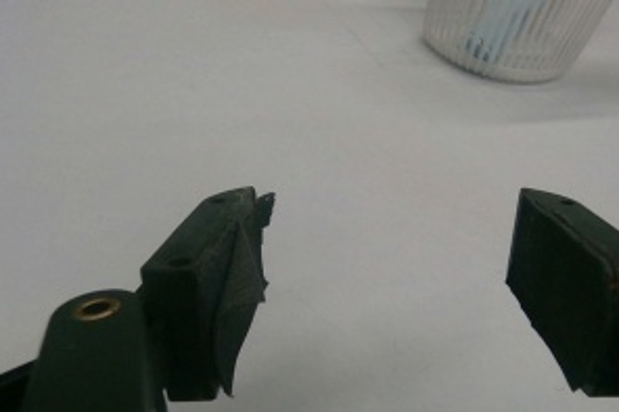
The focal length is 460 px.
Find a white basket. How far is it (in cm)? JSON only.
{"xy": [515, 40], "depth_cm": 30.2}
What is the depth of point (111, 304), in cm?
7.5
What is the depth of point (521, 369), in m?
0.167
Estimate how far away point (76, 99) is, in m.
0.220
